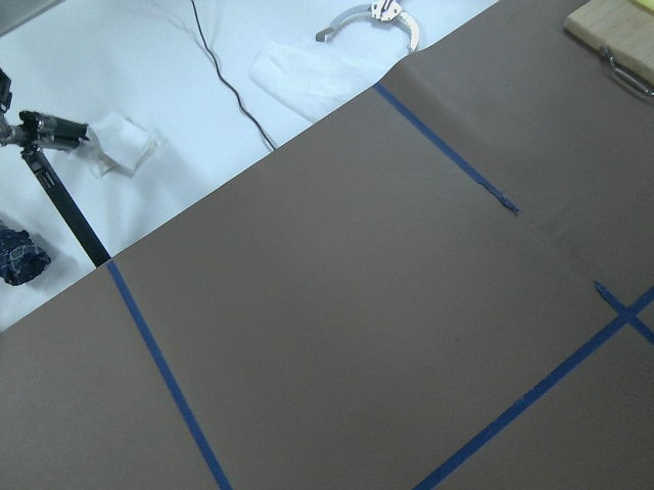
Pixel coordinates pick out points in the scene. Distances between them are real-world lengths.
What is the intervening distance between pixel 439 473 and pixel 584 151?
1.230ft

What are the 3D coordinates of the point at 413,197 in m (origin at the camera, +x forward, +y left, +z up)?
(0.533, -0.096, 0.056)

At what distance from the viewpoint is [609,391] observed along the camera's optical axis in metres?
0.427

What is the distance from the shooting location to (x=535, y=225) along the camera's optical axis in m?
0.501

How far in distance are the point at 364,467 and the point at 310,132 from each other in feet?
1.246

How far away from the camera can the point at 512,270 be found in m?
0.485

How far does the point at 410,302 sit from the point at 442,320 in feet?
0.119

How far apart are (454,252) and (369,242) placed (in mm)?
90

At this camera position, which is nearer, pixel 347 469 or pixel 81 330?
pixel 347 469

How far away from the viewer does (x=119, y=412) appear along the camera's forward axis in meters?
0.478

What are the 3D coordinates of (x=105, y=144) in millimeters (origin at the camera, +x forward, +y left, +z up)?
(643, 300, 140)

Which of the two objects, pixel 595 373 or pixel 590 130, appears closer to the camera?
pixel 595 373

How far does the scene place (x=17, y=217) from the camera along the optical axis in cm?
62.5

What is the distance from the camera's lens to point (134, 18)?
0.751 m

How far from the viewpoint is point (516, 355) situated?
17.74 inches

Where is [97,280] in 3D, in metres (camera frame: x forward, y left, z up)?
(0.542, 0.262, -0.037)

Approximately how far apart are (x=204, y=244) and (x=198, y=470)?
9.24 inches

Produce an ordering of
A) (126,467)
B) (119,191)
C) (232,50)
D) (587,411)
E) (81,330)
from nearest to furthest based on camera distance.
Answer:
(587,411) < (126,467) < (81,330) < (119,191) < (232,50)

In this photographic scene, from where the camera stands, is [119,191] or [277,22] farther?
[277,22]

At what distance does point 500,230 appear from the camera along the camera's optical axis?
50.4 centimetres

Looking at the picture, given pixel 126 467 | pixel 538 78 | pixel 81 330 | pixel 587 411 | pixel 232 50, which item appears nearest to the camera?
pixel 587 411

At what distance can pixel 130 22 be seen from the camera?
748 mm

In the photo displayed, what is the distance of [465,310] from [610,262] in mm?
153
